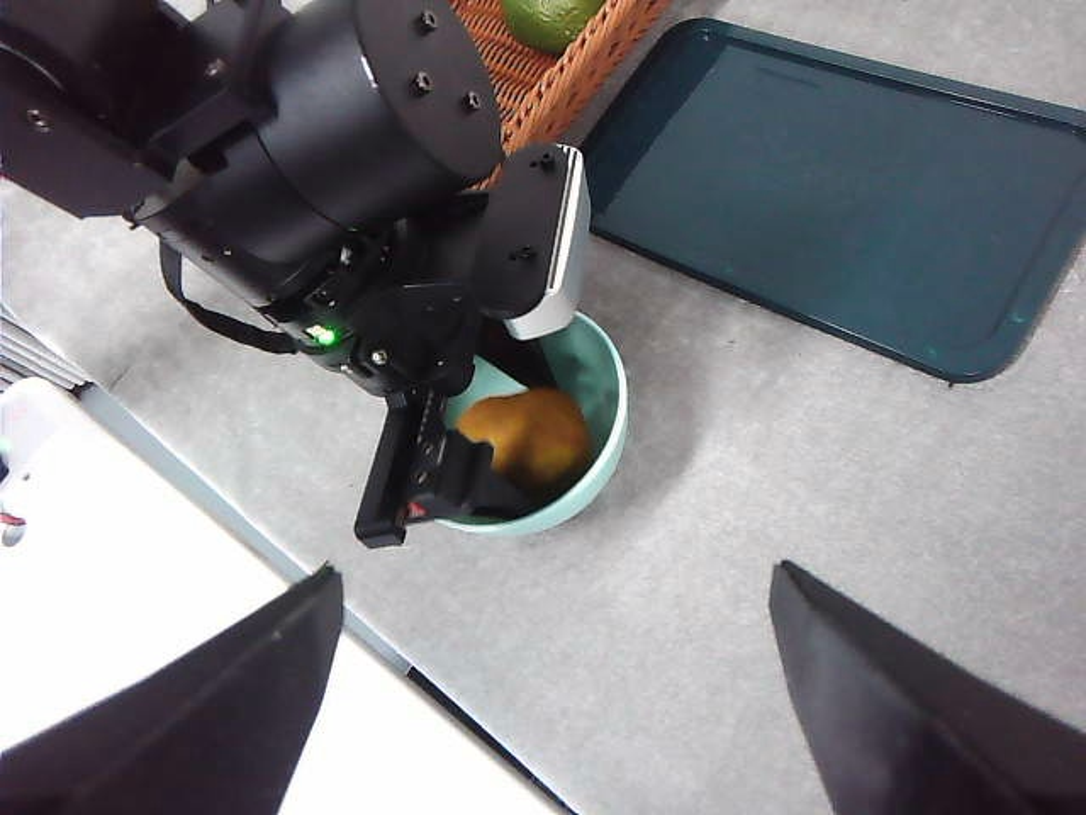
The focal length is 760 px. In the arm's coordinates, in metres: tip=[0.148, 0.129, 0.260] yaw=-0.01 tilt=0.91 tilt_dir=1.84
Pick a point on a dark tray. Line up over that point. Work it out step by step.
Dark tray: pixel (849, 189)
Spot straight below the gripper: (737, 731)
Offset right in the image: about 0.086 m
Offset up in the image: about 0.265 m
Image right, in the arm's axes = (cos(yaw), sin(yaw)) = (cos(-0.01), sin(-0.01)) = (1.000, -0.010)
Image up, in the arm's axes = (-sin(yaw), cos(yaw)) = (0.010, 1.000)
Move = offset right * image right + offset up * image up = 0.086 * (1.000, -0.010) + 0.265 * (0.010, 1.000) = (0.089, 0.264) m
Target = tip + move = (0.148, 0.129) + (0.089, 0.264) = (0.237, 0.393) m
Distance to move = sqrt(0.089^2 + 0.264^2) = 0.279 m
Lined up to begin with (within 0.02 m)? 0.279 >= 0.02, so no
